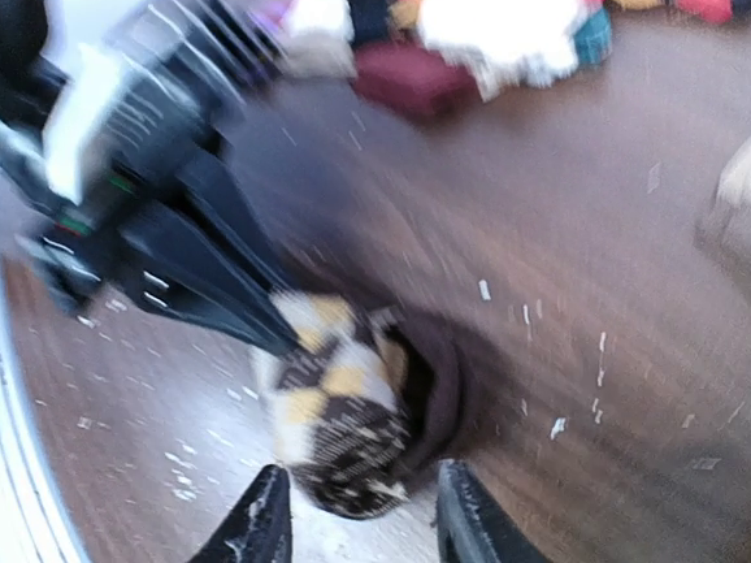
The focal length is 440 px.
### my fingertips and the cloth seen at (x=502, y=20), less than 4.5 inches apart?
no

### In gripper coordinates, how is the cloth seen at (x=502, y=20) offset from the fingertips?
right: 3.1 inches; up: 4.6 inches; forward: 7.1 inches

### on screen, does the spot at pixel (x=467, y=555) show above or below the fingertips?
below

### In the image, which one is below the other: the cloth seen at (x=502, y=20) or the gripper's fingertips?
the gripper's fingertips

